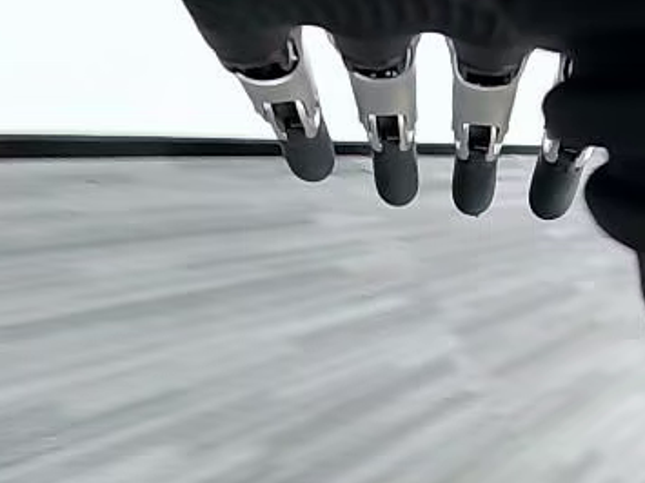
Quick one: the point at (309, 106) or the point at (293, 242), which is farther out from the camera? the point at (293, 242)
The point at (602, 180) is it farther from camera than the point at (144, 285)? no
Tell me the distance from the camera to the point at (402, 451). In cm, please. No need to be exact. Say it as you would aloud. eighty-two centimetres
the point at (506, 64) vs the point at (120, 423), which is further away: the point at (120, 423)
